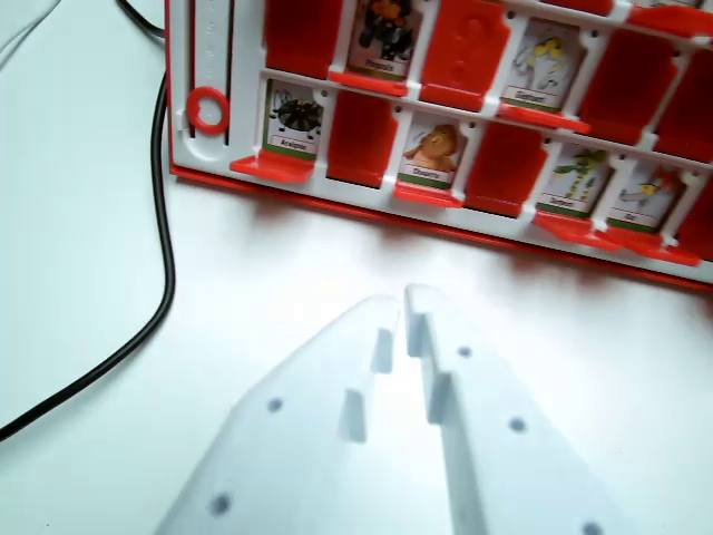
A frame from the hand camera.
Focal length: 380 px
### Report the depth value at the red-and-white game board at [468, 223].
6.9 inches

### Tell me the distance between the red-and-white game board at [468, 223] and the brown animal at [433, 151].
1.4 inches

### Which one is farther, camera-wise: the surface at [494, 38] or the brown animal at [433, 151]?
the brown animal at [433, 151]

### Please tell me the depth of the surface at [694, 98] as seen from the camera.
5.6 inches

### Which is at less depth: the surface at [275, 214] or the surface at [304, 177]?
the surface at [304, 177]

